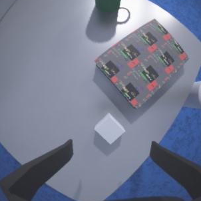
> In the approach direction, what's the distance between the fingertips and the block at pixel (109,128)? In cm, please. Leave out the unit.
9.6
